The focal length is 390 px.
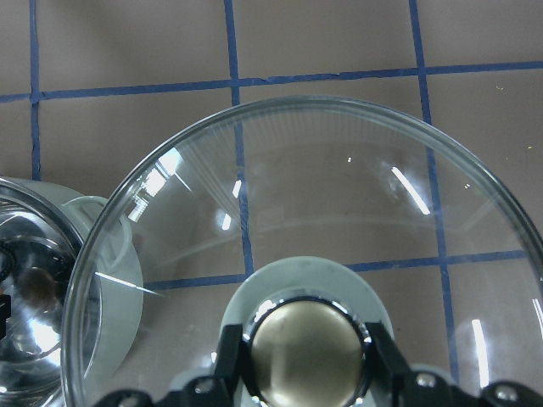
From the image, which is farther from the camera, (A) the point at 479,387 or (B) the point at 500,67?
(B) the point at 500,67

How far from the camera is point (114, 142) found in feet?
1.550

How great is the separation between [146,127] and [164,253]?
164mm

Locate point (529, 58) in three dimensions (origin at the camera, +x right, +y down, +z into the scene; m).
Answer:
(0.326, -0.186, 0.500)

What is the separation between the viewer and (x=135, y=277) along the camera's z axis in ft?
1.249

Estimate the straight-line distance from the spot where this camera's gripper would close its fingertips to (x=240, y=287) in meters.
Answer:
0.034

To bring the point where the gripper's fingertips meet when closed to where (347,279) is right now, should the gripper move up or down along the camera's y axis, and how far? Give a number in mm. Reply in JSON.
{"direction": "up", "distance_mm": 27}

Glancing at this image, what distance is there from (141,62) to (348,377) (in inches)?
18.05

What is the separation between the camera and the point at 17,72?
47.4 cm

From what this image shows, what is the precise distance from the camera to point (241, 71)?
0.485 m

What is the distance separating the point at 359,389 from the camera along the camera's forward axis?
13.1 centimetres

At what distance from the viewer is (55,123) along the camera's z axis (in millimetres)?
471

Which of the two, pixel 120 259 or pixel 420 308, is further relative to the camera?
pixel 420 308

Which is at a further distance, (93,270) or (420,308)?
(420,308)

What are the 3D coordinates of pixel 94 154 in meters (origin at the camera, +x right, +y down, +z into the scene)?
(-0.213, -0.058, 0.470)

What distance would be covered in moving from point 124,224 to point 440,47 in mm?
456

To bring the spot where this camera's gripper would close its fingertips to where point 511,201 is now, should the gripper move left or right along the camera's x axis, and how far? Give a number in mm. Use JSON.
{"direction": "right", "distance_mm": 104}

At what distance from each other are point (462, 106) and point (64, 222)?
18.42 inches

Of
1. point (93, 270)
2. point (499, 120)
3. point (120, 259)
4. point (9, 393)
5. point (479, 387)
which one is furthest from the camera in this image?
point (499, 120)

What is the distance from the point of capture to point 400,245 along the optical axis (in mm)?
476

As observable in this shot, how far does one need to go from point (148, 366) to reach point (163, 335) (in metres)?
0.038

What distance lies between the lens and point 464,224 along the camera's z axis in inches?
18.58

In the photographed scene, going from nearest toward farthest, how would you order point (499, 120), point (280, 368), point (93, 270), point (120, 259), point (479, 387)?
point (280, 368) → point (93, 270) → point (120, 259) → point (479, 387) → point (499, 120)

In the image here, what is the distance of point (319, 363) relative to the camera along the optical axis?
5.21 inches

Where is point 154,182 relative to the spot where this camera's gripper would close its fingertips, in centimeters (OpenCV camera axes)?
(-7.7, -6.9, 5.9)

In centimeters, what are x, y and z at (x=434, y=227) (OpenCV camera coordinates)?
(19.5, 2.9, 47.7)

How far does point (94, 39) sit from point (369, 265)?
1.419 ft
